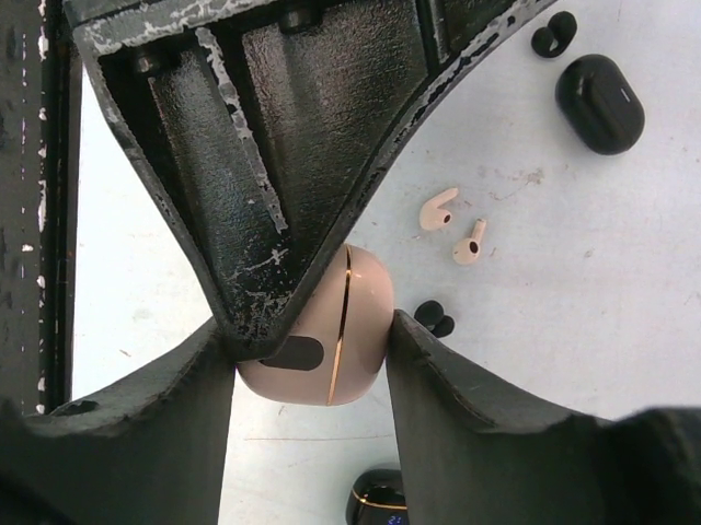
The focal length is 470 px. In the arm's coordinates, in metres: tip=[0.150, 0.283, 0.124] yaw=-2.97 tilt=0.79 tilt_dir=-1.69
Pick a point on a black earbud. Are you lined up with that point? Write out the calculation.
Black earbud: pixel (552, 37)
Spot straight below the gripper: (310, 319)
Gap right in the picture ≈ 0.180 m
Gap up in the picture ≈ 0.132 m
Picture right, in the arm's axes = (cos(yaw), sin(yaw)) = (cos(-2.97), sin(-2.97)) = (-0.985, -0.171)
Picture up, in the arm's axes = (-sin(yaw), cos(yaw)) = (0.171, -0.985)
Move = gap right × picture right + gap up × picture up = 0.180 × (-0.985, -0.171) + 0.132 × (0.171, -0.985) = (-0.155, -0.161) m
Target = tip + move = (0.150, 0.283) + (-0.155, -0.161) = (-0.005, 0.122) m
Distance to move = √((-0.155)² + (-0.161)²) = 0.223 m
Lined up (within 0.02 m)? 0.223 ≥ 0.02, so no
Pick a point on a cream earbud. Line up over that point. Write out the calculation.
Cream earbud: pixel (433, 213)
Spot straight below the gripper: (310, 319)
Gap right in the picture ≈ 0.102 m
Gap up in the picture ≈ 0.029 m
Picture right, in the arm's axes = (cos(yaw), sin(yaw)) = (cos(-2.97), sin(-2.97)) = (-0.985, -0.171)
Picture up, in the arm's axes = (-sin(yaw), cos(yaw)) = (0.171, -0.985)
Move = gap right × picture right + gap up × picture up = 0.102 × (-0.985, -0.171) + 0.029 × (0.171, -0.985) = (-0.096, -0.046) m
Target = tip + move = (0.150, 0.283) + (-0.096, -0.046) = (0.054, 0.237) m
Distance to move = √((-0.096)² + (-0.046)²) = 0.106 m
Lined up before moving (within 0.02 m)? 0.106 ≥ 0.02, so no
